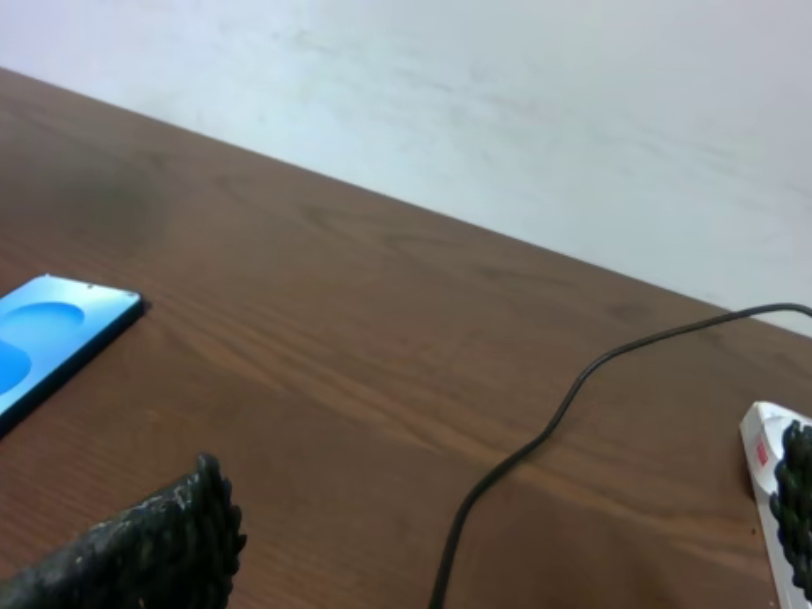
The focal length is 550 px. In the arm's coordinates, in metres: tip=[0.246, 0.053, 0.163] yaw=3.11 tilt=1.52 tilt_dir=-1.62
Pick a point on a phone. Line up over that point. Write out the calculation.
Phone: pixel (32, 337)
Going straight down, the gripper lands: below the picture
Error right in the picture: about -0.240 m
Error up in the picture: about 0.203 m
Picture right, in the arm's axes = (cos(yaw), sin(yaw)) = (cos(3.11), sin(3.11)) = (-1.000, 0.032)
Picture up, in the arm's axes = (-sin(yaw), cos(yaw)) = (-0.032, -1.000)
Move = error right * picture right + error up * picture up = -0.240 * (-1.000, 0.032) + 0.203 * (-0.032, -1.000) = (0.234, -0.211) m
Target = tip + move = (0.246, 0.053) + (0.234, -0.211) = (0.480, -0.158) m
Distance to move = sqrt(0.234^2 + (-0.211)^2) = 0.315 m
Already lined up (within 0.02 m)? 0.315 >= 0.02, so no
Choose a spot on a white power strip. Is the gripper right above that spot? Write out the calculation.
White power strip: pixel (767, 442)
Going straight down, the gripper lands: below the picture
Error right in the picture: about 0.203 m
Error up in the picture: about 0.191 m
Picture right, in the arm's axes = (cos(yaw), sin(yaw)) = (cos(3.11), sin(3.11)) = (-1.000, 0.032)
Picture up, in the arm's axes = (-sin(yaw), cos(yaw)) = (-0.032, -1.000)
Move = error right * picture right + error up * picture up = 0.203 * (-1.000, 0.032) + 0.191 * (-0.032, -1.000) = (-0.209, -0.185) m
Target = tip + move = (0.246, 0.053) + (-0.209, -0.185) = (0.037, -0.132) m
Distance to move = sqrt((-0.209)^2 + (-0.185)^2) = 0.279 m
Lined up (within 0.02 m)? 0.279 >= 0.02, so no
